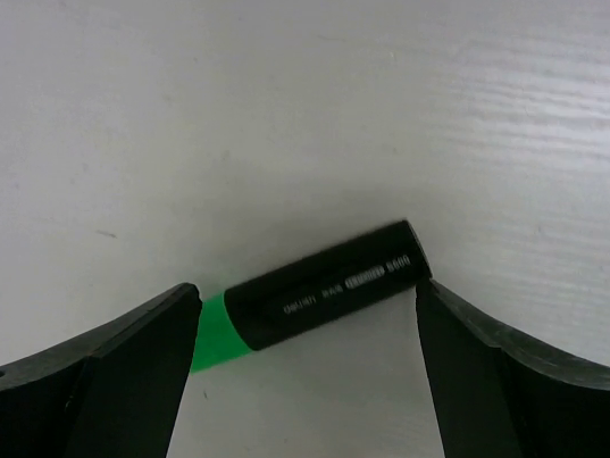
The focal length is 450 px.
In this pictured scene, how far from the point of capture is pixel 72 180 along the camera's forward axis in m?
0.199

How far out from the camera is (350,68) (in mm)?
161

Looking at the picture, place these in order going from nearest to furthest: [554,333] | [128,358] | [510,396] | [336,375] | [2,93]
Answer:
[510,396]
[128,358]
[554,333]
[336,375]
[2,93]

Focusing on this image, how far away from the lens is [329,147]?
0.545 feet

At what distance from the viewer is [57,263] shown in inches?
8.12

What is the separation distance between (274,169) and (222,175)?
0.022 meters

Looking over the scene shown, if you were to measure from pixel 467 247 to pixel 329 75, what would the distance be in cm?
7.9

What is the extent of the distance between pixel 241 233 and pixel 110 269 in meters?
0.065

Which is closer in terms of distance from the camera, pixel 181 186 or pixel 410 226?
pixel 410 226

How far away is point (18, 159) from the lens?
0.676ft

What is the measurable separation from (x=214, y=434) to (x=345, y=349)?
2.85 inches

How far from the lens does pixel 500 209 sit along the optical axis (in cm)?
15.2

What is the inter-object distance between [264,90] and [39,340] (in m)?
0.158

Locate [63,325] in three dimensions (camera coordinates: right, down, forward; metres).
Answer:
(-0.111, 0.045, 0.209)

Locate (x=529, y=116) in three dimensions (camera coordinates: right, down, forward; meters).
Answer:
(0.075, -0.038, 0.146)

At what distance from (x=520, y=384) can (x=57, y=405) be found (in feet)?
0.243

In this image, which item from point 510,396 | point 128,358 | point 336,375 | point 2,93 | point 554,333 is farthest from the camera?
point 2,93

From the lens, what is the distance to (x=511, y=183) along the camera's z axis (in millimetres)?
150

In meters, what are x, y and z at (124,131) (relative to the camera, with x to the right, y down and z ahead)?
(-0.075, -0.041, 0.189)

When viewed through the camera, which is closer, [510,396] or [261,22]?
[510,396]

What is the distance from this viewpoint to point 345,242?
16.2cm

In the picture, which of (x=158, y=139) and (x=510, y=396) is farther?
(x=158, y=139)

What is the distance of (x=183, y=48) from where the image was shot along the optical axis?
0.585 ft
